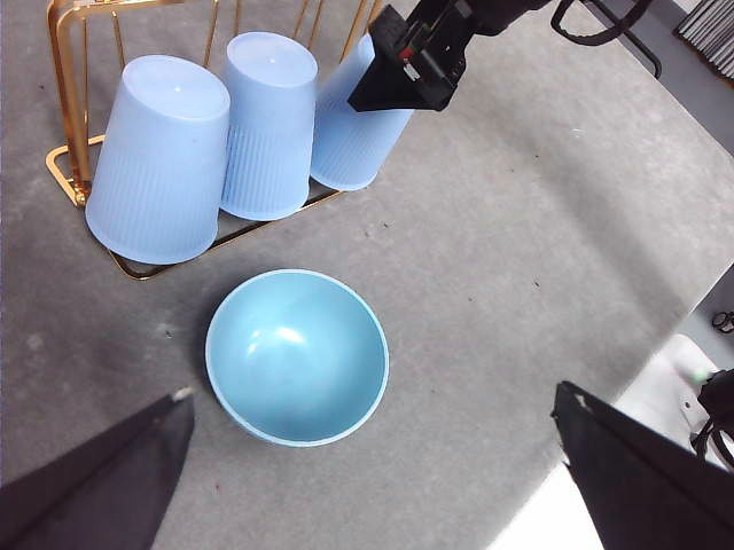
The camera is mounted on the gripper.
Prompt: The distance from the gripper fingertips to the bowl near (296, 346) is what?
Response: Around 26.8 centimeters

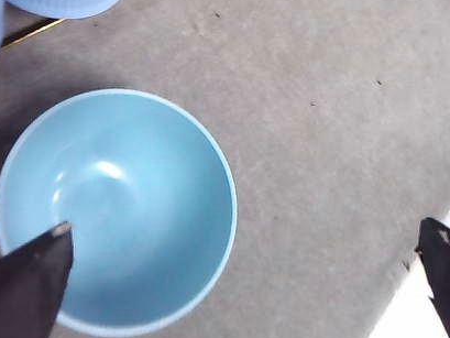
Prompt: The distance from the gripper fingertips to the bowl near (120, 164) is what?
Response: Around 18.8 centimeters

